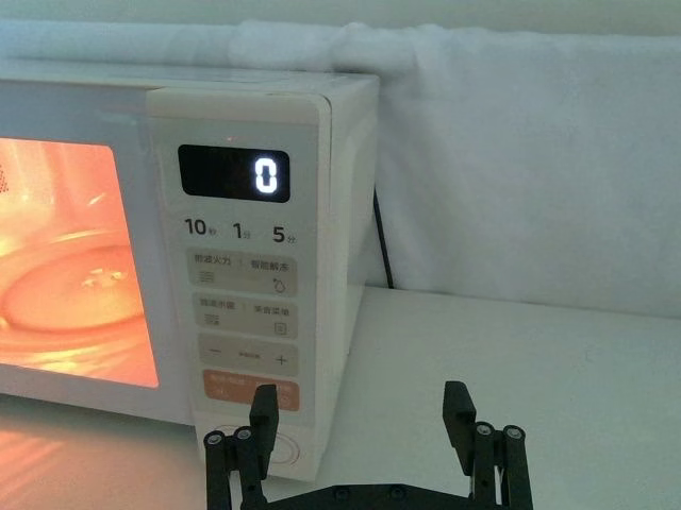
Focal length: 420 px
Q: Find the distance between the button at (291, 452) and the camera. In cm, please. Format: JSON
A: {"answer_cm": 26.2}
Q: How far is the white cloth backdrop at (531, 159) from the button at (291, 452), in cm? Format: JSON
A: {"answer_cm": 36.7}
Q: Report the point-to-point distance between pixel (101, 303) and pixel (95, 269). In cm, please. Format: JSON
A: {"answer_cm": 7.1}
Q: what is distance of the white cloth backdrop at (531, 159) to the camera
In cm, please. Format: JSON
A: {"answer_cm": 43.6}
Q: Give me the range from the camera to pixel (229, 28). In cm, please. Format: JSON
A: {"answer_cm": 44.2}
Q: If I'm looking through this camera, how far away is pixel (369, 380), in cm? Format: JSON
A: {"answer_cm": 38.3}
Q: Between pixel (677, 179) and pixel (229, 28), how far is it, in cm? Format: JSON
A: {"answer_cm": 48.7}
